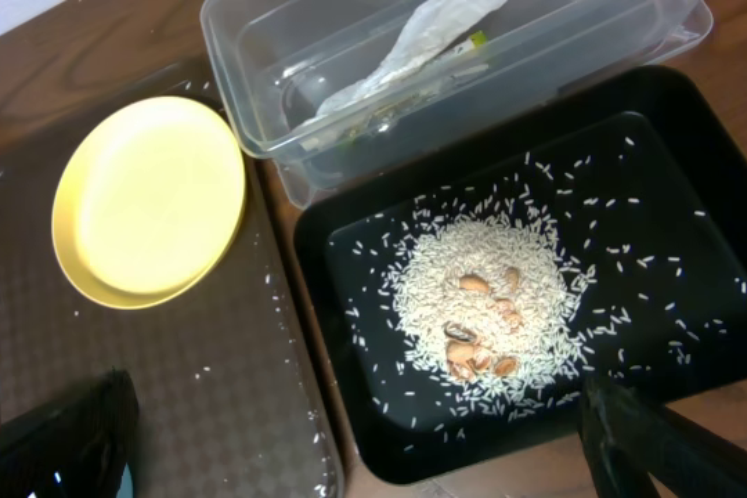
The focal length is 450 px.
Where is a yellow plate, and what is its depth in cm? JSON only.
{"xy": [151, 188], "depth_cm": 39.1}
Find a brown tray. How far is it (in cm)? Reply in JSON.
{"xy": [234, 430], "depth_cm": 32.8}
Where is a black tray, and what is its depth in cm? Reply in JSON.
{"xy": [682, 170], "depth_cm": 29.2}
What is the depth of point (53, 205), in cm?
41.6
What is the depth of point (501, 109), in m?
0.324
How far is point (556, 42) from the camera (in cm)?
25.2
